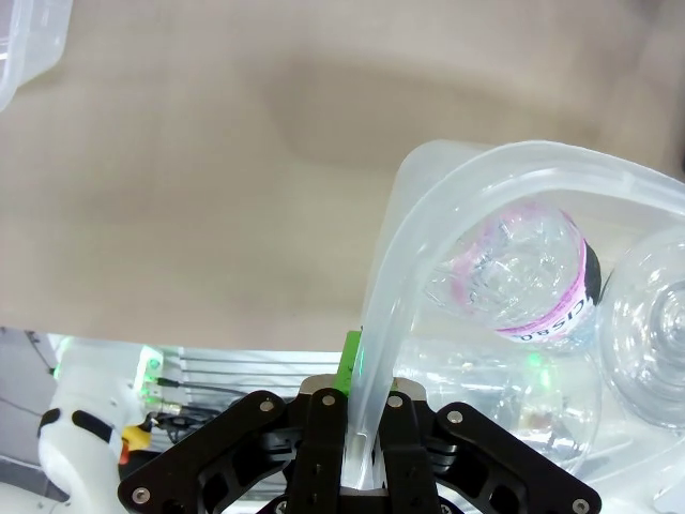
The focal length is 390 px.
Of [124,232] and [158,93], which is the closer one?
[158,93]

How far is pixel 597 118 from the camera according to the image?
1.015 ft

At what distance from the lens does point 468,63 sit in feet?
0.892

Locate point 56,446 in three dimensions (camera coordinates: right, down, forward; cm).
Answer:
(-33.8, 21.7, 33.0)

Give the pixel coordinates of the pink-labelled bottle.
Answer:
[531,284]

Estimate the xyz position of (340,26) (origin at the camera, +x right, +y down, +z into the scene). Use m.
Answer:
(-0.001, -0.171, 0.246)

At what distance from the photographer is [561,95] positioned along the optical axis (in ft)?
0.964

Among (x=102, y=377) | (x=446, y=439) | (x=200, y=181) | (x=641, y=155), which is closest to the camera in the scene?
(x=446, y=439)

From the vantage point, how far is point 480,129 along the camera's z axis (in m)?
0.305

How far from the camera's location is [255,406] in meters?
0.103

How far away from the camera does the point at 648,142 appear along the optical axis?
1.086ft

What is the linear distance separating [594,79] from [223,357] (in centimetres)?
62.3

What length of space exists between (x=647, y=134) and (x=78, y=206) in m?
0.586

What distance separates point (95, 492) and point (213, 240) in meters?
0.327

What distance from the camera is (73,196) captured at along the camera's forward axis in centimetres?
27.8

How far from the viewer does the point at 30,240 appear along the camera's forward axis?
28.9cm

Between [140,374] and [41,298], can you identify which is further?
[140,374]

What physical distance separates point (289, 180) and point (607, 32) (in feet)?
1.102
